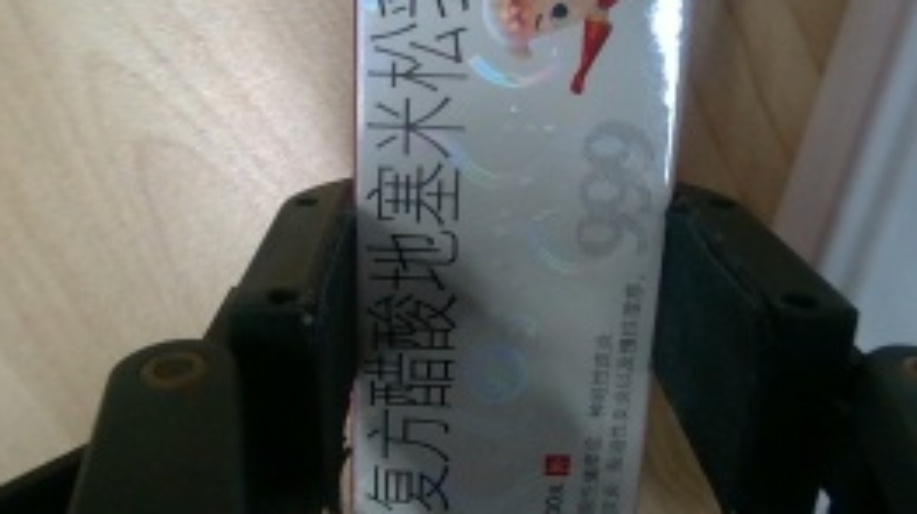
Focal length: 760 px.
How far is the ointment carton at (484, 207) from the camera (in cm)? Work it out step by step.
True span: about 3.5 cm
Edge pixels: (357, 205), (661, 212)
Span in the image = sqrt((661 - 357)^2 + (212 - 205)^2) = 304 px
Depth = focal length * true span / span in the image = 760 * 3.5 / 304 = 8.8 cm
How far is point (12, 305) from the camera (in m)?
0.135
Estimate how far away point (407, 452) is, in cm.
9.5
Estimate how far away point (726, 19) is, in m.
0.119
